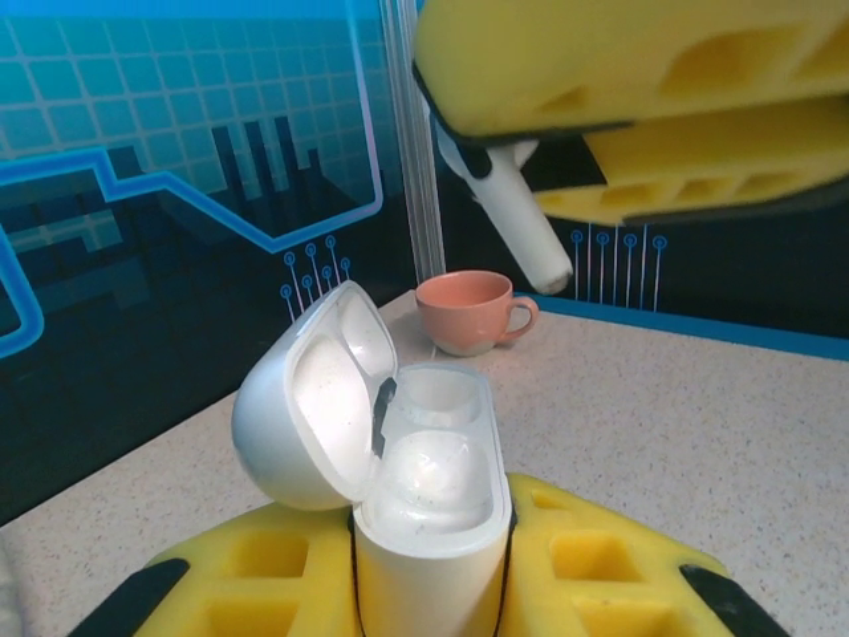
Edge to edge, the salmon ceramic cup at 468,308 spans 11.2 cm.
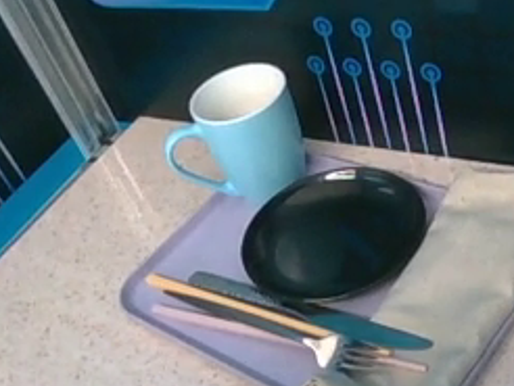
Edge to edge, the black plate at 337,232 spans 15.1 cm.
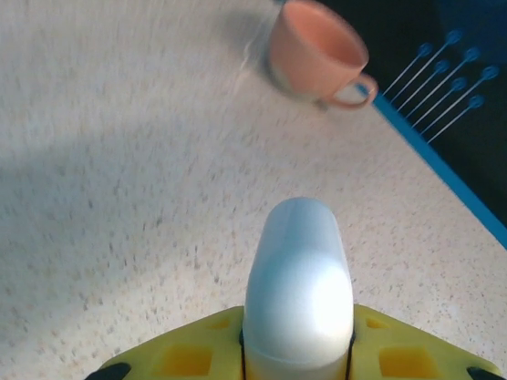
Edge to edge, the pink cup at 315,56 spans 11.9 cm.
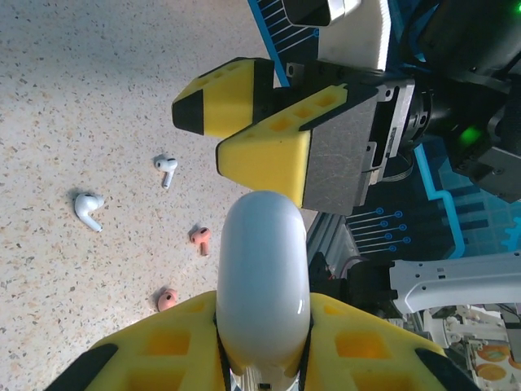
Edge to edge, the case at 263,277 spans 2.0 cm.
